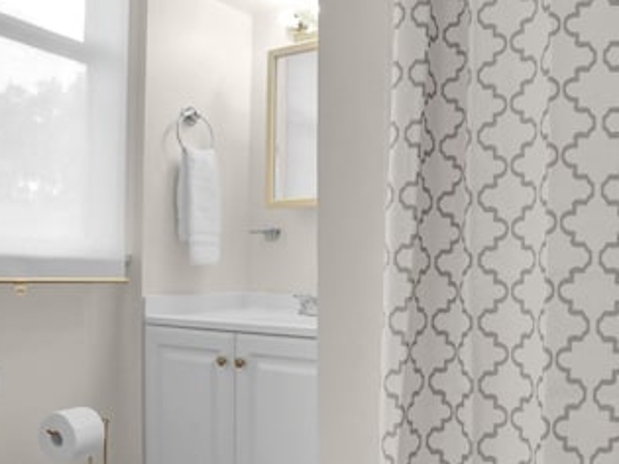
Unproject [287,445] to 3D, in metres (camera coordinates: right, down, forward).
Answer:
(-0.05, 0.58, 1.78)

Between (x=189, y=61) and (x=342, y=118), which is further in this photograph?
(x=189, y=61)

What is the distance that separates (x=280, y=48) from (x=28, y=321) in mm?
1259

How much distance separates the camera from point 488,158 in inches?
39.2

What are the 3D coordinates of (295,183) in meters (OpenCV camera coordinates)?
(-0.04, -0.17, 2.44)

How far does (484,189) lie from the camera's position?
995 mm

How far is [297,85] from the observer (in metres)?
2.46

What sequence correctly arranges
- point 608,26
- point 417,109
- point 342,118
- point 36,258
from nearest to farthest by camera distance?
point 608,26
point 417,109
point 342,118
point 36,258

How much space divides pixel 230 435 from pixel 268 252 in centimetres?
80

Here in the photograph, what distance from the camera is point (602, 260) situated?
0.84 meters

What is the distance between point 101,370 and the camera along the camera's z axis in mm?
2208

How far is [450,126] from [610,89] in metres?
0.26

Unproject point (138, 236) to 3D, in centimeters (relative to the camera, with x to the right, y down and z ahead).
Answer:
(-54, 2, 225)

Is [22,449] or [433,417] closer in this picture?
[433,417]

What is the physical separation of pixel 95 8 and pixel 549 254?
180 cm

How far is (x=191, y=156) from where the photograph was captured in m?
2.32

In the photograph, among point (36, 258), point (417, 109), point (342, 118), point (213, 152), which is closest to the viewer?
point (417, 109)

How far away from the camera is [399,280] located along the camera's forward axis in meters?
1.03

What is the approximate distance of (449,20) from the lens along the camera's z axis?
106cm

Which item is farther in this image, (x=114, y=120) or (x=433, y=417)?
(x=114, y=120)

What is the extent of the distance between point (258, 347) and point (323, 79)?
2.82ft

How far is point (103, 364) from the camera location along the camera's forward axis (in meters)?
2.21

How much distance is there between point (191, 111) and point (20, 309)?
857 mm
